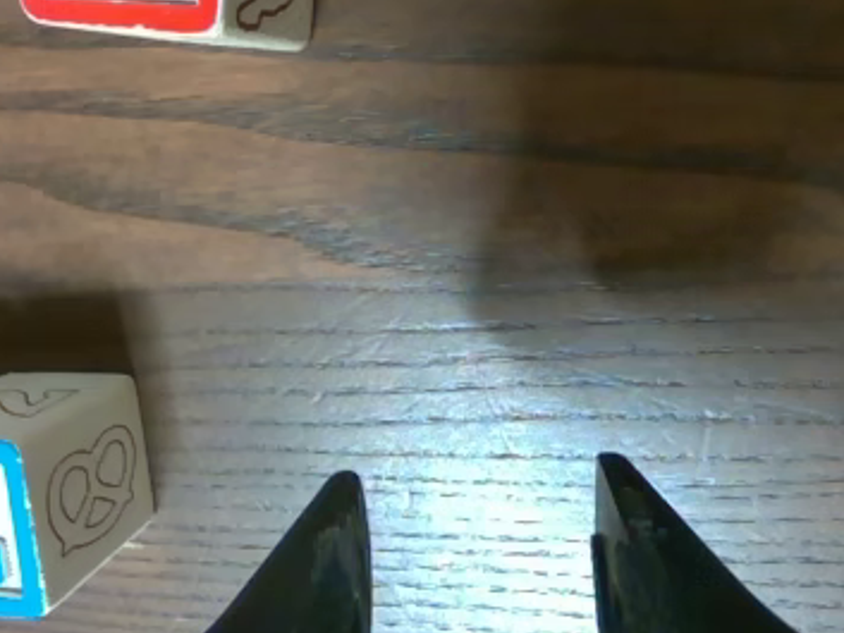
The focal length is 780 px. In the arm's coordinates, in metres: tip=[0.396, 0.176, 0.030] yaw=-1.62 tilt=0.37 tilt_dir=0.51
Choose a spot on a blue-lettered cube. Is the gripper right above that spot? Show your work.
Blue-lettered cube: pixel (5, 469)
Spot straight below the gripper: (503, 427)
Offset right in the image ≈ -0.072 m
Offset up in the image ≈ -0.002 m
Image right, in the arm's axes = (cos(yaw), sin(yaw)) = (cos(-1.62), sin(-1.62)) = (-0.049, -0.999)
Image up, in the arm's axes = (-sin(yaw), cos(yaw)) = (0.999, -0.049)
Move = offset right * image right + offset up * image up = -0.072 * (-0.049, -0.999) + (-0.002) * (0.999, -0.049) = (0.002, 0.072) m
New position = tip + move = (0.396, 0.176) + (0.002, 0.072) = (0.398, 0.248) m
Length of the move = sqrt(0.002^2 + 0.072^2) = 0.072 m
Lined up (within 0.02 m)? 0.072 >= 0.02, so no
